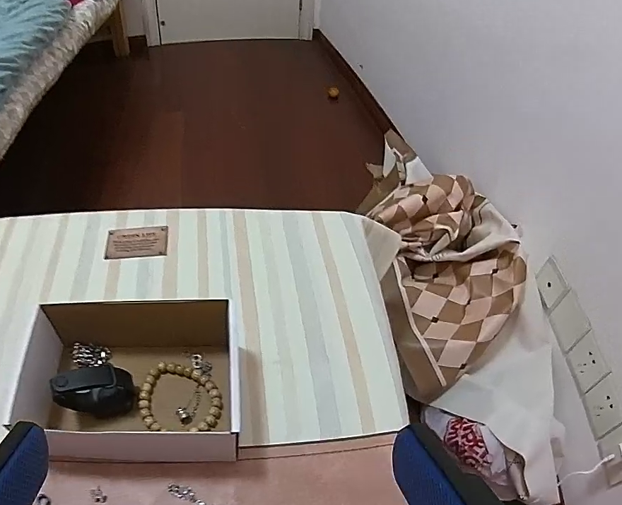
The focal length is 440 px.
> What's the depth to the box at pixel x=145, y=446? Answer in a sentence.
The box at pixel x=145, y=446 appears at a camera distance of 28.3 cm.
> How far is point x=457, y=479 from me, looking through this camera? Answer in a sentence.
The camera sees point x=457, y=479 at a depth of 8.1 cm.
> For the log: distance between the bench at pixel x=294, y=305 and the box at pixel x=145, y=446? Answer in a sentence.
The estimated distance from the box at pixel x=145, y=446 to the bench at pixel x=294, y=305 is 21.5 cm.
